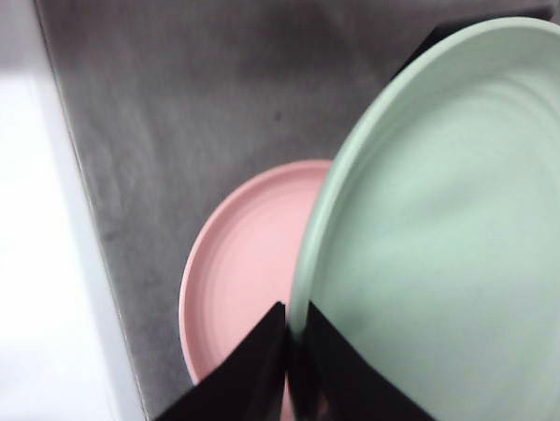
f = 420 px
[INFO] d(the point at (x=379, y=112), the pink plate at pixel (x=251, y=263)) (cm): 19.9
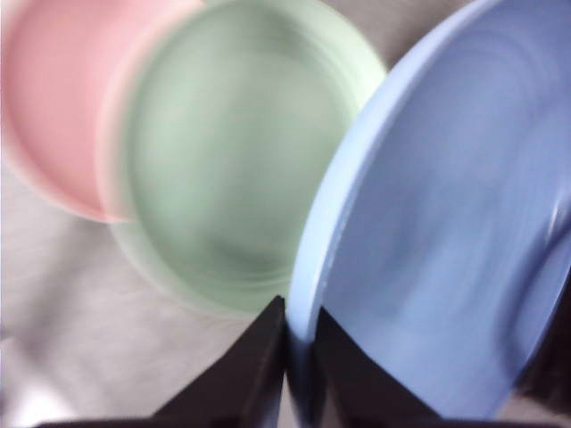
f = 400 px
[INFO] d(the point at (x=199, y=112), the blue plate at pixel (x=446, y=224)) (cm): 14.8
